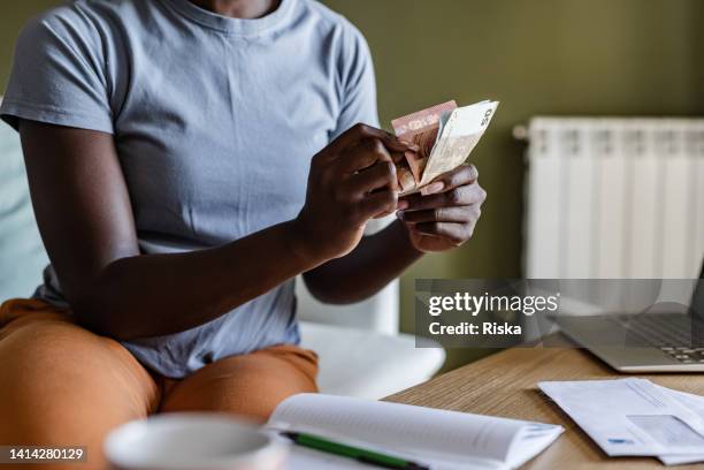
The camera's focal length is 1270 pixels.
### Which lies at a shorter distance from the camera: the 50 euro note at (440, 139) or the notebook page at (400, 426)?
The notebook page

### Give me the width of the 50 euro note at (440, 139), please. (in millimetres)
64 millimetres

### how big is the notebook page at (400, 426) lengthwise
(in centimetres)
19.1 centimetres

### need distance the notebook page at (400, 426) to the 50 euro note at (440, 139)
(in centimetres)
29.3 centimetres

